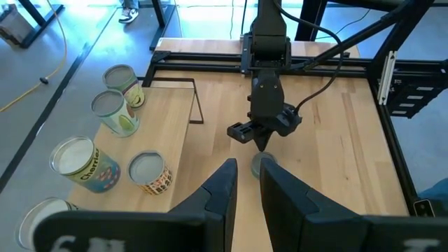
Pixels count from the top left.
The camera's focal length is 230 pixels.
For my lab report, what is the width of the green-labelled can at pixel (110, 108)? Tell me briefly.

Roughly 5.7 centimeters.

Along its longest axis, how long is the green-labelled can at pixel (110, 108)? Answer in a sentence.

It measures roughly 10.0 centimeters.

